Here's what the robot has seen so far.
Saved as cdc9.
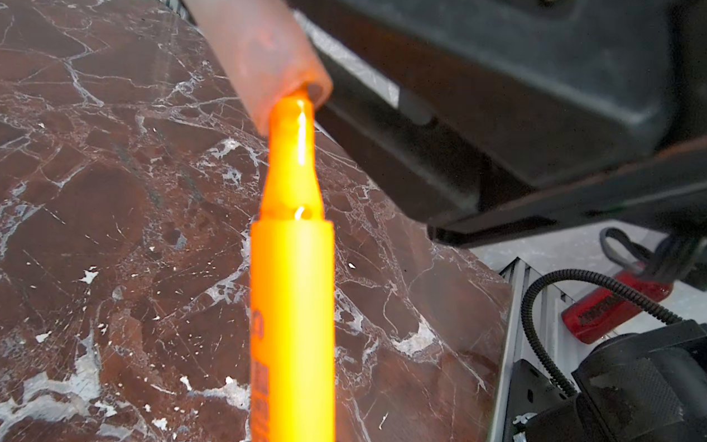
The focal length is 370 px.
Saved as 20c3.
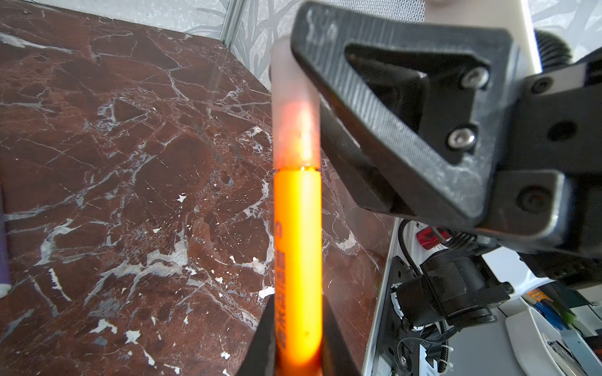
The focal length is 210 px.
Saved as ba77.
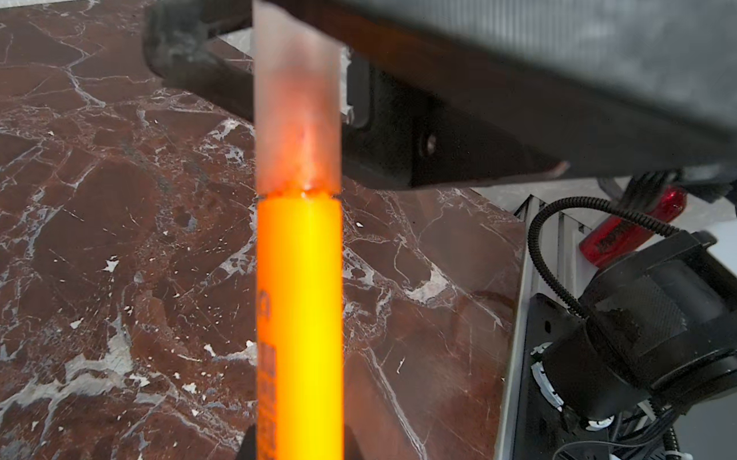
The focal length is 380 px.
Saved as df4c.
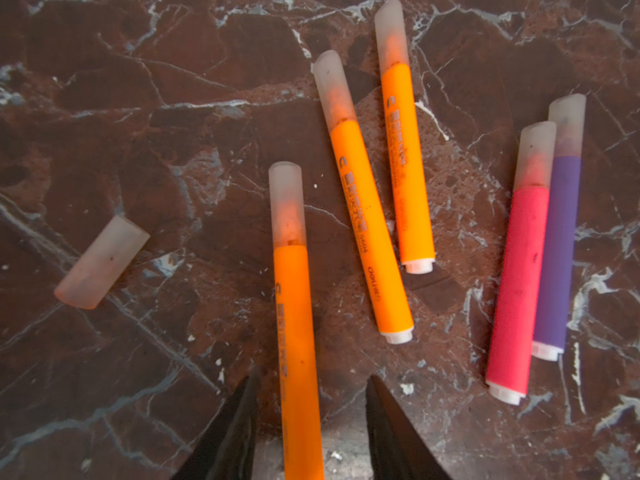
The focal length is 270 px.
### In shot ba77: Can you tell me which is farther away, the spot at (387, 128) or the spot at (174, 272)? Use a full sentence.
Of the two, the spot at (387, 128) and the spot at (174, 272), the farther is the spot at (174, 272).

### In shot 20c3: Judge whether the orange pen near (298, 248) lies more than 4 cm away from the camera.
Yes

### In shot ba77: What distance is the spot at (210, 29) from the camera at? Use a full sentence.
Relative to the camera, the spot at (210, 29) sits at a depth of 9.2 cm.

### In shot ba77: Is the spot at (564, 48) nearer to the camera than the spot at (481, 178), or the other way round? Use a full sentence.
For the spot at (481, 178) versus the spot at (564, 48), closer to the camera is the spot at (564, 48).

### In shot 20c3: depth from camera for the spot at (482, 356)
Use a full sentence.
The spot at (482, 356) is at a depth of 41.6 cm.

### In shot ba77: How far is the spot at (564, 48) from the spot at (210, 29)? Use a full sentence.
Going straight from the spot at (564, 48) to the spot at (210, 29) covers 8.2 cm.

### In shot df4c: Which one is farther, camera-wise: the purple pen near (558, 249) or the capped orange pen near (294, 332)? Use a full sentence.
Of the two, the purple pen near (558, 249) and the capped orange pen near (294, 332), the farther is the purple pen.

